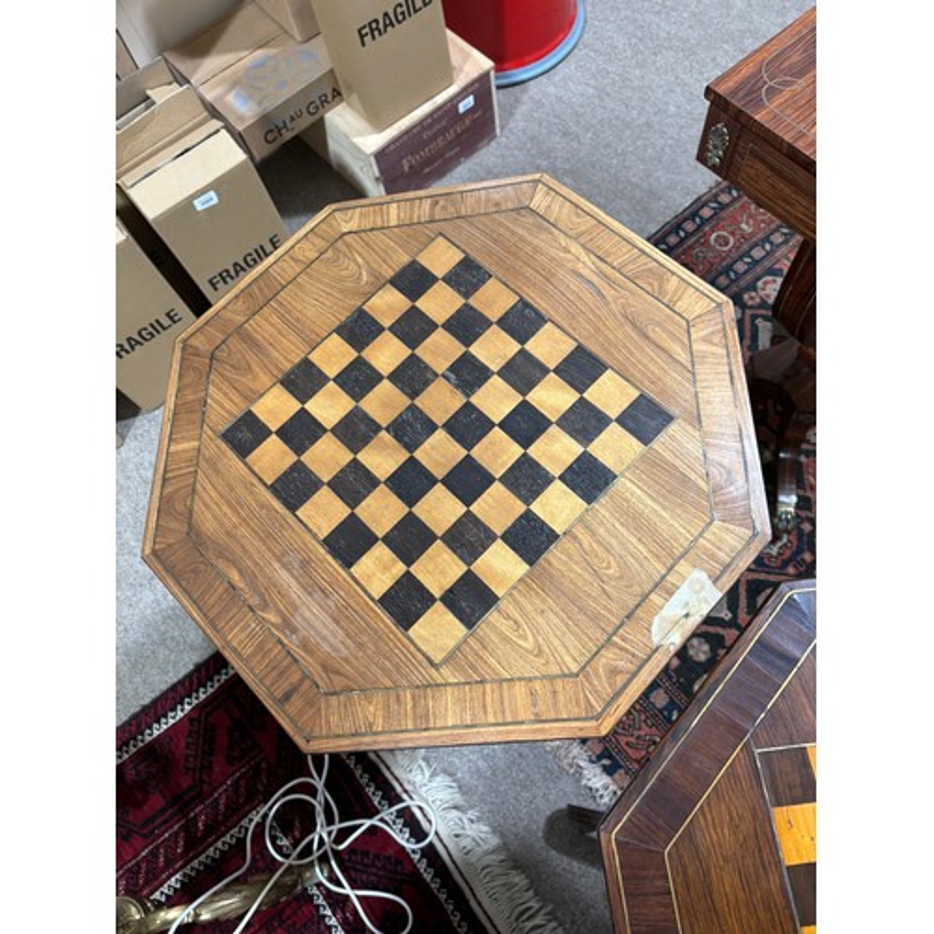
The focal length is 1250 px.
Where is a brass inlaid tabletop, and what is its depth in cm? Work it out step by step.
Pixel: (452, 467)
Edge pixels: (172, 591), (738, 350)
Size in the image = sqrt((738 - 172)^2 + (591 - 350)^2) = 615 px
Physical size ≈ 64.0 cm
Distance from the camera = focal length * physical size / size in the image = 1250 * 64.0 / 615 = 130.1 cm
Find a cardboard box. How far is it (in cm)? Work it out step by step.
Pixel: (193, 183)
Edge pixels: (131, 79), (245, 273)
Size in the image = sqrt((245 - 131)^2 + (273 - 79)^2) = 225 px
Physical size ≈ 29.9 cm
Distance from the camera = focal length * physical size / size in the image = 1250 * 29.9 / 225 = 166.1 cm
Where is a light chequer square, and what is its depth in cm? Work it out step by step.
Pixel: (438, 632)
Edge pixels: (424, 652), (451, 613)
Size in the image = sqrt((451 - 424)^2 + (652 - 613)^2) = 47 px
Physical size ≈ 4.7 cm
Distance from the camera = focal length * physical size / size in the image = 1250 * 4.7 / 47 = 125.0 cm
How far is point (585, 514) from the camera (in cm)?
126.6
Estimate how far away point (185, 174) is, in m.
1.631
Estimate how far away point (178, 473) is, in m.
1.329
